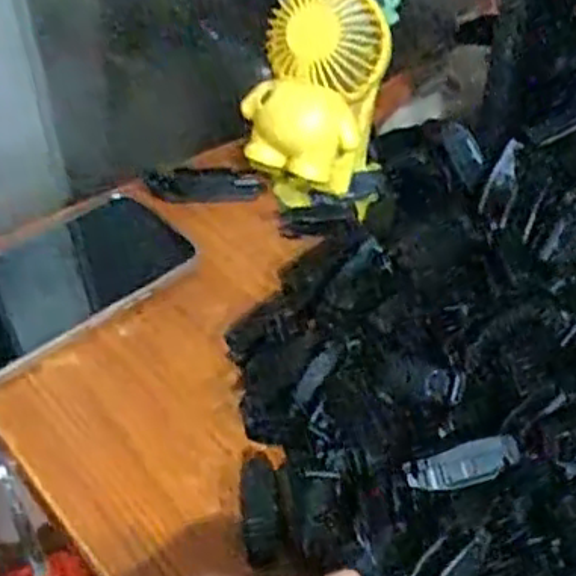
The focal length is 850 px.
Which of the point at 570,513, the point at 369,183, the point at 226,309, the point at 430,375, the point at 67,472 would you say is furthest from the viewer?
the point at 369,183

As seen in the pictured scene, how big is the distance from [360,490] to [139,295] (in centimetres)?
18.2

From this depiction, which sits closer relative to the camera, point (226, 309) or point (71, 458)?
point (71, 458)

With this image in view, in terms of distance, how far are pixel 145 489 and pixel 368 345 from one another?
0.128 meters

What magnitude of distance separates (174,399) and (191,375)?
1.7 centimetres

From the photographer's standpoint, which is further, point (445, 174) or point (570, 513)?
point (445, 174)

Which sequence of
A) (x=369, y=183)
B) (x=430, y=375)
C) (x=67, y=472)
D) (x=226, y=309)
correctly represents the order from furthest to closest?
(x=369, y=183) → (x=226, y=309) → (x=67, y=472) → (x=430, y=375)

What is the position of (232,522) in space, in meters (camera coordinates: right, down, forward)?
(-0.026, 0.109, 0.394)

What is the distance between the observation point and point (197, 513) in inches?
15.87

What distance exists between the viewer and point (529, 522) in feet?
1.123

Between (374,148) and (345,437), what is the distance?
253 millimetres

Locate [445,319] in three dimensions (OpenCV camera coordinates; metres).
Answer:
(0.076, 0.015, 0.405)

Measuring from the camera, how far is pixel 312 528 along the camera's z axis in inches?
14.78

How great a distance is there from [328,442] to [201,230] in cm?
20.0

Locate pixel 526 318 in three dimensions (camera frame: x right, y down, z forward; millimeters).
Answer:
(113, 14, 394)

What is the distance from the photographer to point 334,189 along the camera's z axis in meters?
0.496

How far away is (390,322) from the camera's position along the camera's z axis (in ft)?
1.386

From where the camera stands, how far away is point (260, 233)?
54.2 cm

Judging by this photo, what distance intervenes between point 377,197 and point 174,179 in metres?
0.130

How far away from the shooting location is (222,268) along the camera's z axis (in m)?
0.518

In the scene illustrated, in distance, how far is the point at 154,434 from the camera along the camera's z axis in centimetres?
42.7

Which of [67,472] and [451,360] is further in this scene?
[67,472]

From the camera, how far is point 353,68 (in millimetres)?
469
